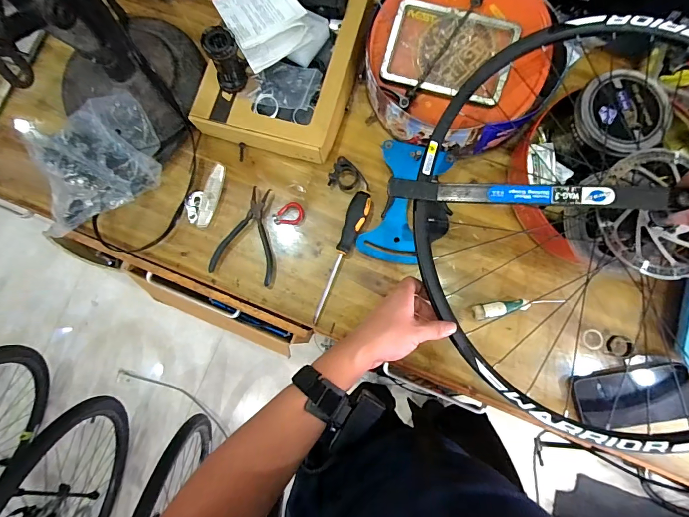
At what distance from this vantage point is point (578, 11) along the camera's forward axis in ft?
1.94

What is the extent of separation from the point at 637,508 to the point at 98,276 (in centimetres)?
213.0

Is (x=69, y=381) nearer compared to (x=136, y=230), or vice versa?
(x=136, y=230)

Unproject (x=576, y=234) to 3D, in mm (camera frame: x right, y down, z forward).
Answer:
(321, -33, 508)

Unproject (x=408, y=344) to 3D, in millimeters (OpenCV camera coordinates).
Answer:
(72, 97, 412)

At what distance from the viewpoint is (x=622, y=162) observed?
17.81 inches

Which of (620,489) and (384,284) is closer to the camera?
(384,284)

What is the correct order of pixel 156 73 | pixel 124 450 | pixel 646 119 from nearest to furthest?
1. pixel 646 119
2. pixel 156 73
3. pixel 124 450

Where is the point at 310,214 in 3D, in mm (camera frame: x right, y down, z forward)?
(-57, -73, 617)

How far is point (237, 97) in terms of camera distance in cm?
58.9

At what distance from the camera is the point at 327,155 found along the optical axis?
2.049 feet

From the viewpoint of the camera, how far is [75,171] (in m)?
0.61

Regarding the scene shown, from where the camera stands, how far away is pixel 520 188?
1.433 ft

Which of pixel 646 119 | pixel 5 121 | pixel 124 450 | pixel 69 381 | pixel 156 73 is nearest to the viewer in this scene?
pixel 646 119

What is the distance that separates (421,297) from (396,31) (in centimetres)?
42.0

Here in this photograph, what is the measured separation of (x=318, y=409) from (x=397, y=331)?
0.381 feet

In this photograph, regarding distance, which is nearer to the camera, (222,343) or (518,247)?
(518,247)

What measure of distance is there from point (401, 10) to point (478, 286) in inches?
17.85

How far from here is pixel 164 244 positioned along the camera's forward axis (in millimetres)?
627

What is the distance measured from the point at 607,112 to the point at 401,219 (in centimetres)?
32.2

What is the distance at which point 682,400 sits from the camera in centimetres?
52.2

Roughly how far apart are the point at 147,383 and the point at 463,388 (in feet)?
4.06

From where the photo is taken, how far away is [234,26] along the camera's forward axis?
0.55m
